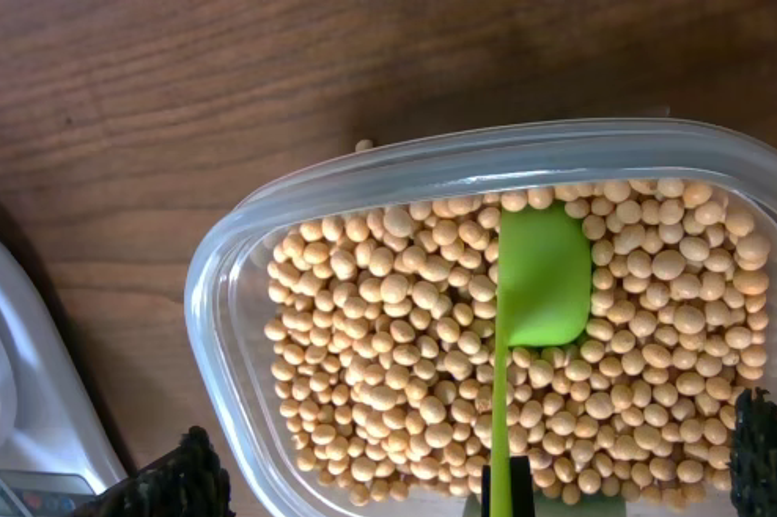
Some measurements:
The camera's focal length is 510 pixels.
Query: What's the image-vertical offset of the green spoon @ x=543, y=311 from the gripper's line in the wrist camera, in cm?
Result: The vertical component of the green spoon @ x=543, y=311's offset from the gripper axis, in the wrist image, is 0.9 centimetres up.
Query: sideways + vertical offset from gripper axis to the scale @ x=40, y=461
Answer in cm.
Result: In the gripper's own frame, pointing the fingers straight at the scale @ x=40, y=461 calls for a shift of 22.5 centimetres left and 12.9 centimetres down.
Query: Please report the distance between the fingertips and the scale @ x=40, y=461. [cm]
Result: From the fingertips, the distance to the scale @ x=40, y=461 comes to 29.1 centimetres.
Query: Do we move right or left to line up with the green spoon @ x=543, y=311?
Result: In the photo, the green spoon @ x=543, y=311 is found to the right of the gripper.
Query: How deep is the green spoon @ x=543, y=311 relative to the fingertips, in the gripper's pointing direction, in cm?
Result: To be level with the green spoon @ x=543, y=311, the gripper must still advance 4.5 centimetres.
